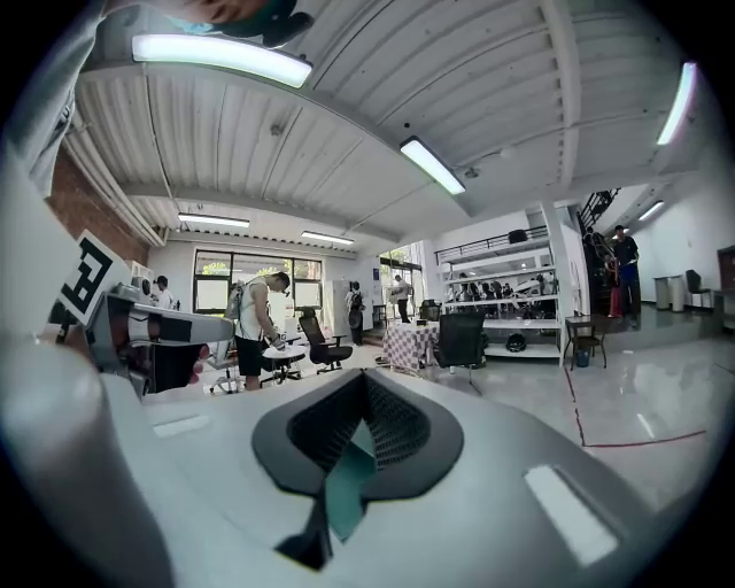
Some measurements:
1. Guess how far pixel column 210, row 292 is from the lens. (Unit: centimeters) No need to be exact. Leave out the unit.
349
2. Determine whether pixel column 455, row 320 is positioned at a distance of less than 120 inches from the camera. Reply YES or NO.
YES
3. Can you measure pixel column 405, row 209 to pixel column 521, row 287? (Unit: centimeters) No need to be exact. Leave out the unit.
243
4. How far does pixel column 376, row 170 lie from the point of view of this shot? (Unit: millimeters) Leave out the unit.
2093
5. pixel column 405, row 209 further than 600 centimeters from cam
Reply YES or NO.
NO
